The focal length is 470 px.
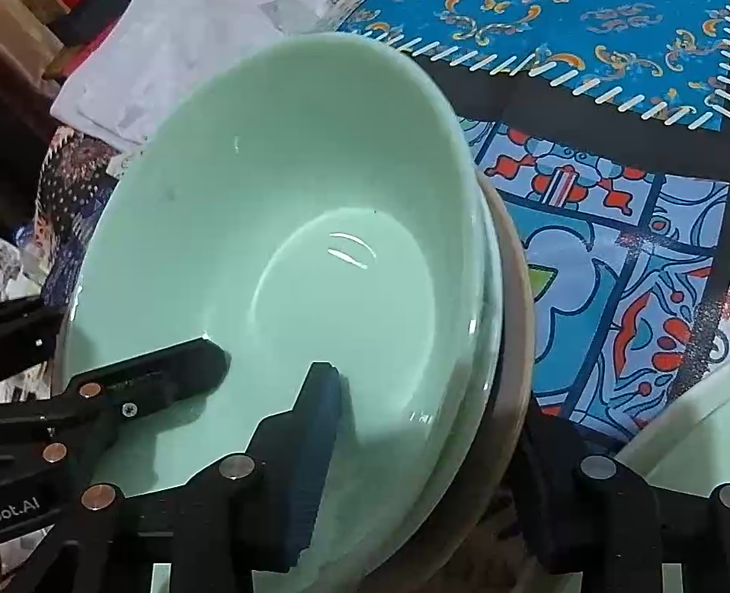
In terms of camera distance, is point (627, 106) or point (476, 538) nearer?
point (476, 538)

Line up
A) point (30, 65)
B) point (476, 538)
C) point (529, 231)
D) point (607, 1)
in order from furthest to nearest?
1. point (30, 65)
2. point (607, 1)
3. point (529, 231)
4. point (476, 538)

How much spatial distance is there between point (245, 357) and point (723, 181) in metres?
0.17

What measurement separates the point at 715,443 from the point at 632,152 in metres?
0.11

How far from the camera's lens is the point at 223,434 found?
142 millimetres

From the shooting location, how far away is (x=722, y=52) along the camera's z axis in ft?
0.46

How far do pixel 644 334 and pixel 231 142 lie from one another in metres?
0.14

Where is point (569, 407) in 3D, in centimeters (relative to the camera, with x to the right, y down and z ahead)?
(5.7, 3.2, 12.3)

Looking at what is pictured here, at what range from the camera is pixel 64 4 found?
600mm

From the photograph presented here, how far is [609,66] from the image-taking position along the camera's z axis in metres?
0.16

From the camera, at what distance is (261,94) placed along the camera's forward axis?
13.1cm

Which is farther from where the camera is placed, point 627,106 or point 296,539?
point 627,106

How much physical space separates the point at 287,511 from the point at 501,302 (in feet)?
0.17

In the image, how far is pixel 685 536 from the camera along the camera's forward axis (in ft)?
0.19

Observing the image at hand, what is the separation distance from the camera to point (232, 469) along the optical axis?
78 millimetres

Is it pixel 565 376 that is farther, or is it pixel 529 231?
pixel 529 231

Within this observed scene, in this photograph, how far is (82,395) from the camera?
4.45 inches

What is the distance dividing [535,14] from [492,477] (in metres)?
0.21

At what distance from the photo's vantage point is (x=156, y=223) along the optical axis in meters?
0.15

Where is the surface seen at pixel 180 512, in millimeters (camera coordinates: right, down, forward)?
(-31, 36, 68)

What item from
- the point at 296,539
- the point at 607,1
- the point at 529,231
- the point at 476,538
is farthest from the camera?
the point at 607,1

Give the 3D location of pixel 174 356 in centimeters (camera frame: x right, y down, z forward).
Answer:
(-6.1, 1.9, 14.0)

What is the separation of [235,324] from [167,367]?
0.03m
